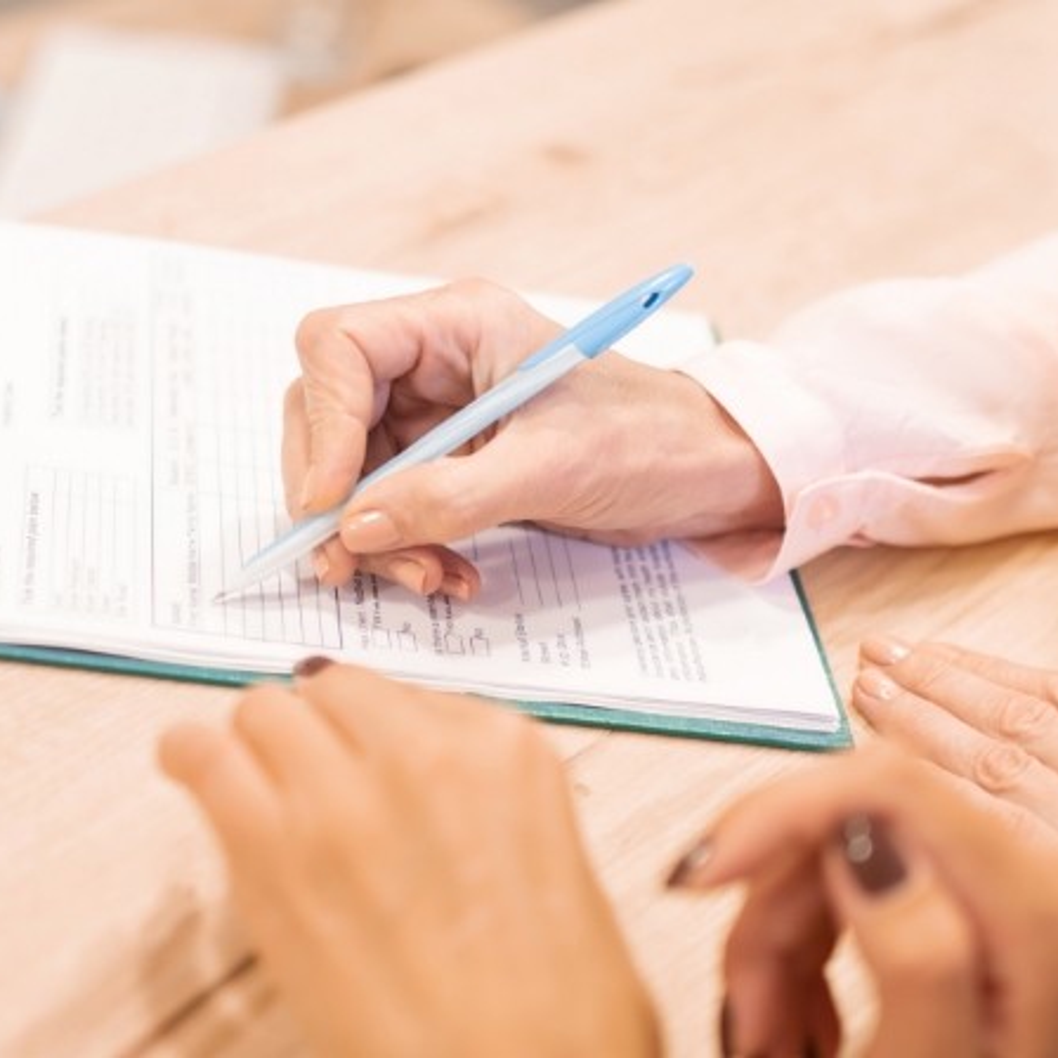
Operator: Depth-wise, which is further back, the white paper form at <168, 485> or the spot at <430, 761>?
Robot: The white paper form at <168, 485> is deeper.
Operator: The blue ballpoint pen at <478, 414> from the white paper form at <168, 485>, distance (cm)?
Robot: I'd say 8.4 centimeters.
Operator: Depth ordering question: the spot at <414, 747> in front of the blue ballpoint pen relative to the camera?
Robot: Yep.
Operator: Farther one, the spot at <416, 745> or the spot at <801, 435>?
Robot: It's the spot at <801, 435>.
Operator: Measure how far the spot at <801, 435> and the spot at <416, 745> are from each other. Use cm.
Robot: roughly 20.2 centimeters
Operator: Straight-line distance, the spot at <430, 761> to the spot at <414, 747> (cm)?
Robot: About 0.5 centimeters, straight-line.
